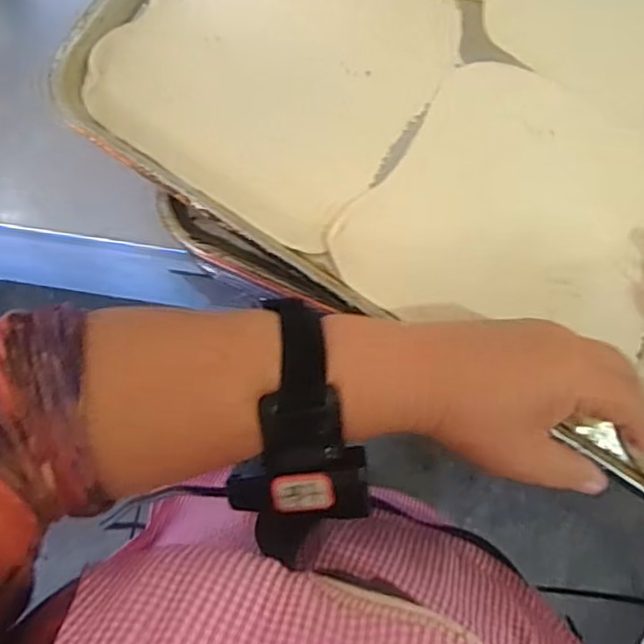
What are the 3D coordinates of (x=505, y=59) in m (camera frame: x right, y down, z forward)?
(0.117, -0.170, 0.388)

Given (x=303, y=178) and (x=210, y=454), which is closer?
(x=210, y=454)

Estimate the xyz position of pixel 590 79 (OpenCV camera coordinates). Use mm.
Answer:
(170, -156, 387)

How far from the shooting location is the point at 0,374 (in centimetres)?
24.0

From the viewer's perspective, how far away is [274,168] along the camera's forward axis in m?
0.380

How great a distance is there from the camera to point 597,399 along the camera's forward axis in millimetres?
298

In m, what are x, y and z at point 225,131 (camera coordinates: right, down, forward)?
(-0.061, -0.122, 0.381)

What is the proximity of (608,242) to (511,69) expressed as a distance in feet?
0.406

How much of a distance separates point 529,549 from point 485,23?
1.112 meters

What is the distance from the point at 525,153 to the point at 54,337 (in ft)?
0.959

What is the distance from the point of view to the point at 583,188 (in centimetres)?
38.5

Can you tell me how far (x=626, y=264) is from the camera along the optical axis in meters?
0.381

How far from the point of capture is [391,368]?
0.950 feet

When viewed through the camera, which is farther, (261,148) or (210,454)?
(261,148)

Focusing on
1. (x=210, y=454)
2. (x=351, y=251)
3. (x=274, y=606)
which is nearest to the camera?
(x=274, y=606)

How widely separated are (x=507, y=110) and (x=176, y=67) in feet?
0.694

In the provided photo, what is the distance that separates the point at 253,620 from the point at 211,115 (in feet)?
0.923

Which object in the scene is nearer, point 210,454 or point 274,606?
point 274,606

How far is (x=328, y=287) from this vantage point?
1.140ft

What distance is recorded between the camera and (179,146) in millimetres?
376

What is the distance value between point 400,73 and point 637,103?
0.151 metres

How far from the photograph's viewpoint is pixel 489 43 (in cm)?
38.7

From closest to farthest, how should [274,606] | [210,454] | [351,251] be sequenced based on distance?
[274,606]
[210,454]
[351,251]
